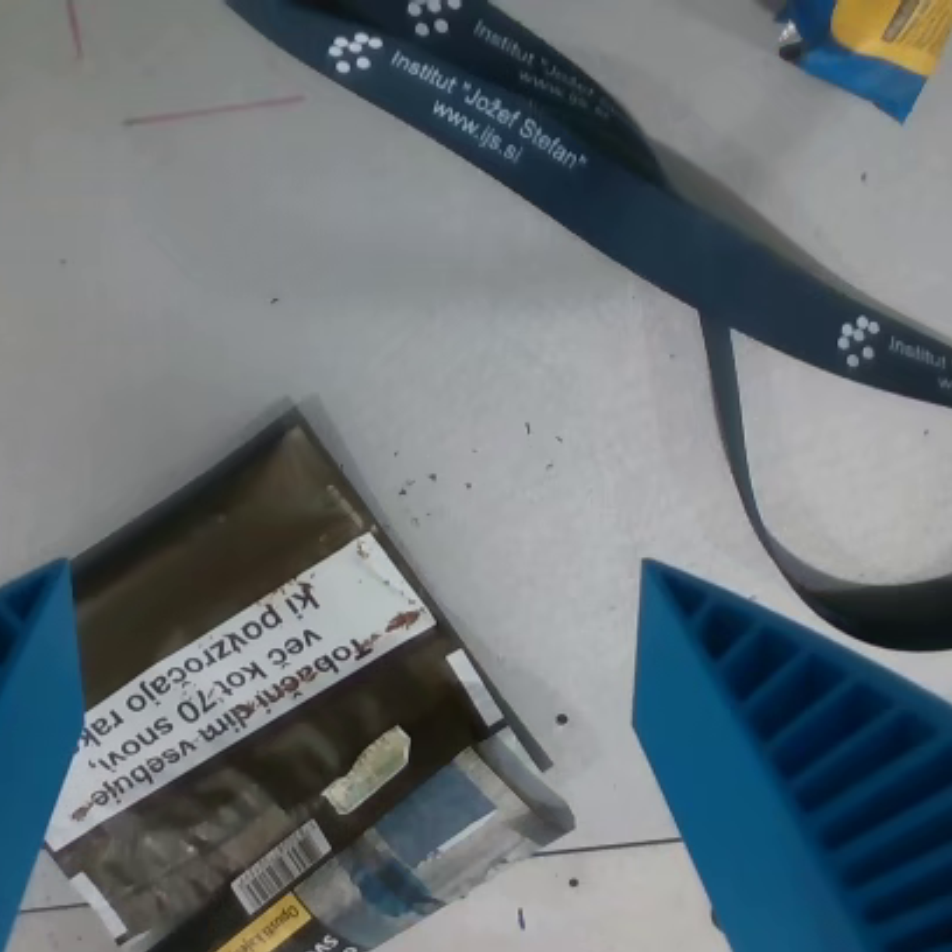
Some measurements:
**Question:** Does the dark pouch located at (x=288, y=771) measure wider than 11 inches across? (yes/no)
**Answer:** No

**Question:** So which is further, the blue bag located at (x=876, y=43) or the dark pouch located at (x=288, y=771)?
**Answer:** dark pouch

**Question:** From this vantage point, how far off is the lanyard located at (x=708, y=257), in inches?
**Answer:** 13.8

